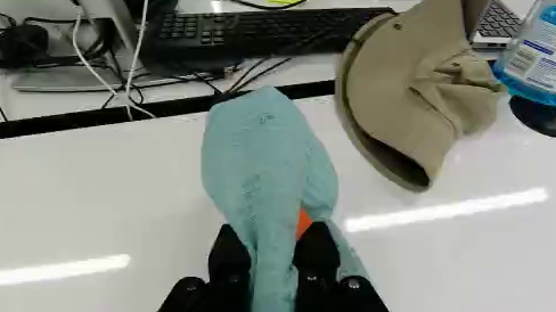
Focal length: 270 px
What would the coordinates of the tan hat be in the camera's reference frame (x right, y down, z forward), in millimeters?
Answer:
(188, -100, 351)
